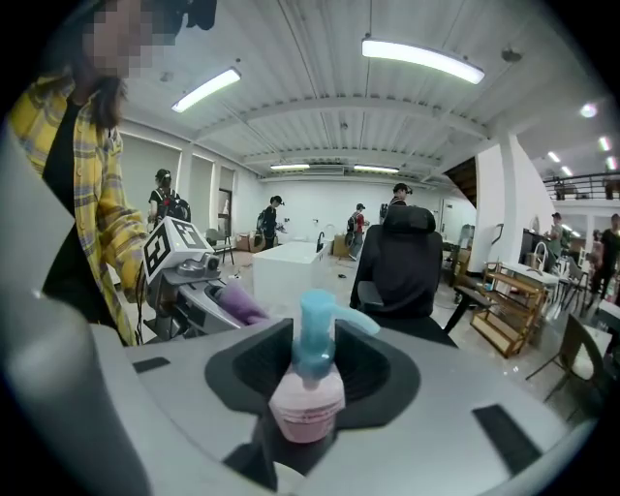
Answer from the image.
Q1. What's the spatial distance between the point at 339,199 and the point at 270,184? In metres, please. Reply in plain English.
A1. My estimate is 2.68 meters.

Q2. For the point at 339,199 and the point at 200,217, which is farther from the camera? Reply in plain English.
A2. The point at 339,199 is the farther one.

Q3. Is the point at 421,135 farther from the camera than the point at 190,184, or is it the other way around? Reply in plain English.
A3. That's the point at 190,184.

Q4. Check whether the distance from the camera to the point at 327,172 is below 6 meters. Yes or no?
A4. yes

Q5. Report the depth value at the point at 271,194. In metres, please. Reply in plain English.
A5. It's roughly 5.30 meters from the lens.

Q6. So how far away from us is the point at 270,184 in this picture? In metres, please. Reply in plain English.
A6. It's roughly 5.21 meters from the lens.

